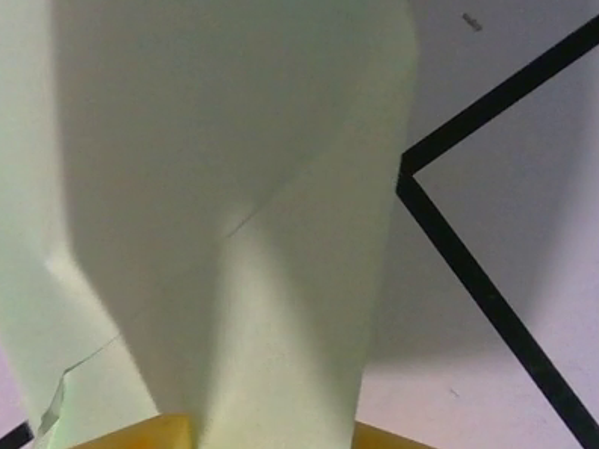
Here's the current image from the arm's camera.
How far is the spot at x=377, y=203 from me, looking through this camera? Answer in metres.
The depth is 0.103 m.
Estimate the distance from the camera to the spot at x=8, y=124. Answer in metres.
The depth is 0.118 m.
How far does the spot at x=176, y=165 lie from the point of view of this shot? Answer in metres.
Somewhere near 0.109 m.
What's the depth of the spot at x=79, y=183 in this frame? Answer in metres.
0.113 m or so.
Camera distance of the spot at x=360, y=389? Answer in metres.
Depth: 0.102 m.
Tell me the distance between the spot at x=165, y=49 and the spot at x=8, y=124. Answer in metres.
Around 0.037 m, point to point.
